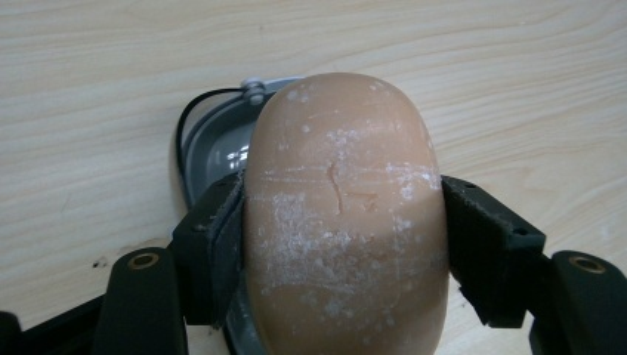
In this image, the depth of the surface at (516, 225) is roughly 6.8 centimeters.
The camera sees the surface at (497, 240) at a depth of 6.9 centimeters.
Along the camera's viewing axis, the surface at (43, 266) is 13.8 centimeters out.
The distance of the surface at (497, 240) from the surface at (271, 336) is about 5.6 centimeters.
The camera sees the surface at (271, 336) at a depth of 7.6 centimeters.
